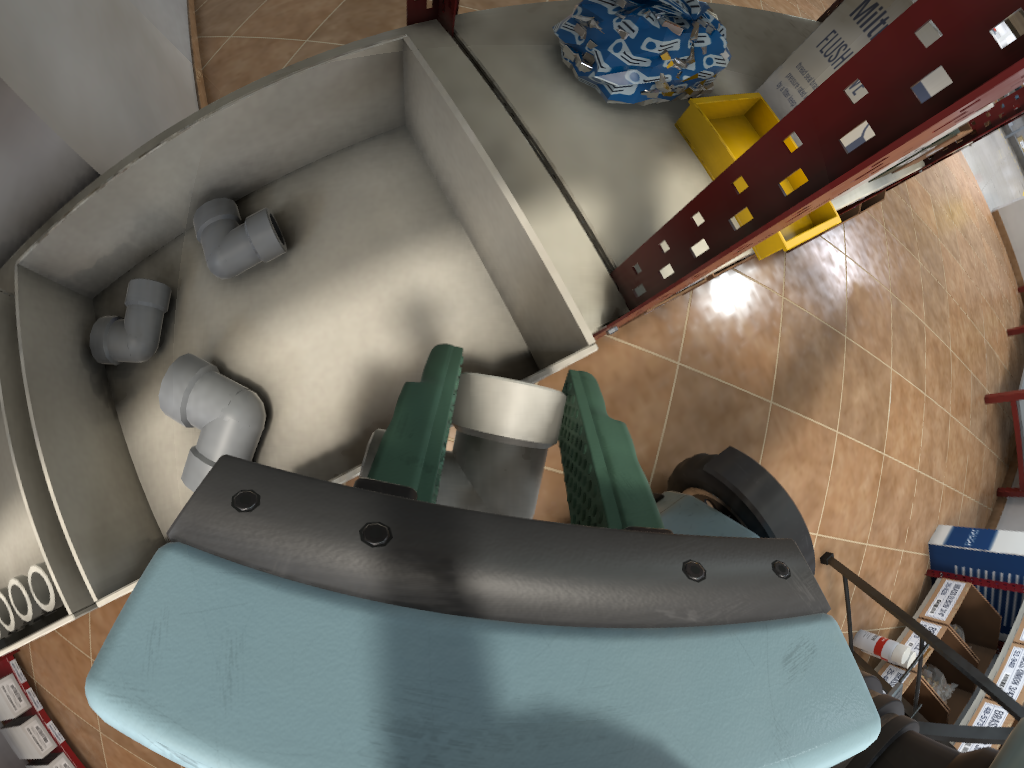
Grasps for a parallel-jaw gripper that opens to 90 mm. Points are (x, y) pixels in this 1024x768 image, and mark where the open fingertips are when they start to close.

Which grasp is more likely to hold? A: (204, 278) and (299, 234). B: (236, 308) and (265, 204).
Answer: A

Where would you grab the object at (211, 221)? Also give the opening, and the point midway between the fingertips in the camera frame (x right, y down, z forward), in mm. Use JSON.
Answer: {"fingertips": [[202, 272], [300, 232]], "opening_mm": 82, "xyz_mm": [-190, -96, 263]}

